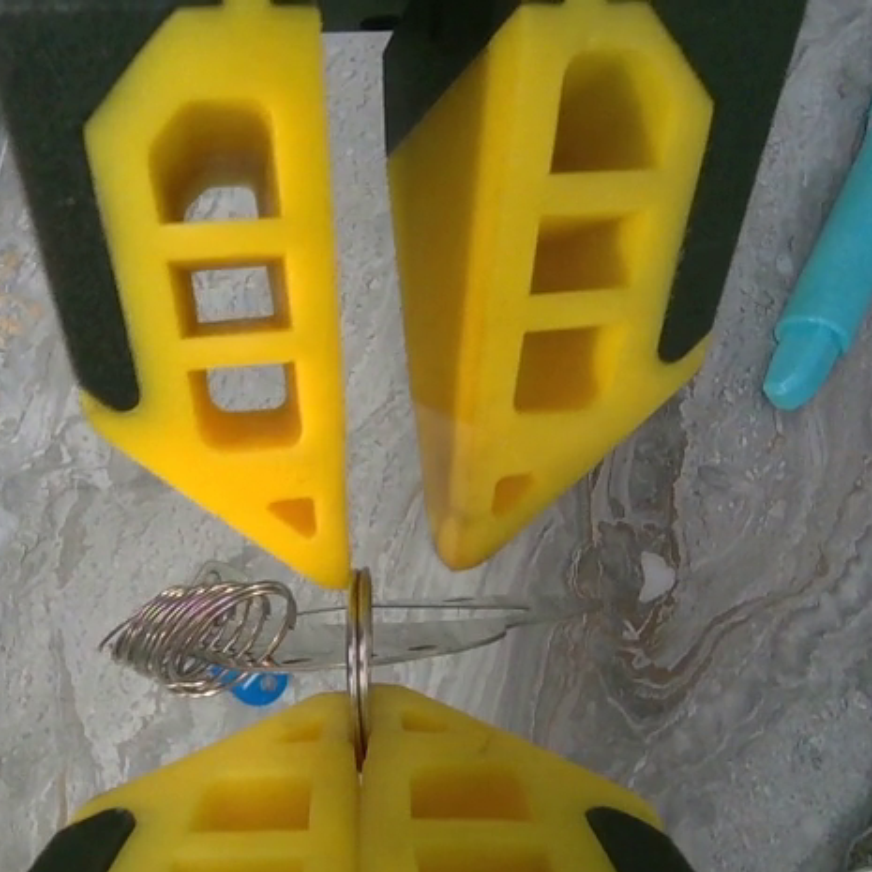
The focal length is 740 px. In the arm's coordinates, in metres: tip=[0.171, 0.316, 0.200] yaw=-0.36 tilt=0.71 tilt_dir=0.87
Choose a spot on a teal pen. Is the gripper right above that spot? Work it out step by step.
Teal pen: at (842, 276)
Going straight down, the gripper lands at: (215, 657)
Error right in the picture ≈ 0.279 m
Error up in the picture ≈ 0.164 m
Picture right, in the arm's axes = (cos(yaw), sin(yaw)) = (cos(-0.36), sin(-0.36)) = (0.936, -0.352)
Picture up, in the arm's axes = (-sin(yaw), cos(yaw)) = (0.352, 0.936)
Move = error right * picture right + error up * picture up = 0.279 * (0.936, -0.352) + 0.164 * (0.352, 0.936) = (0.319, 0.055) m
Goal = tip + move = (0.171, 0.316) + (0.319, 0.055) = (0.490, 0.371) m
Length of the move = sqrt(0.319^2 + 0.055^2) = 0.324 m
Lined up (within 0.02 m)? 0.324 >= 0.02, so no
